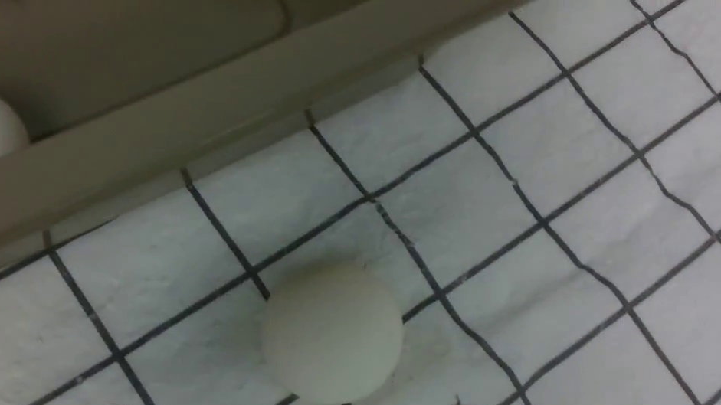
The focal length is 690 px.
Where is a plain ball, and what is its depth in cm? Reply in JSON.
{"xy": [331, 322], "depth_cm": 18.3}
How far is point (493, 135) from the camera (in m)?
0.25
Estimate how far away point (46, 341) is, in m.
0.20
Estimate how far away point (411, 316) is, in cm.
22.2
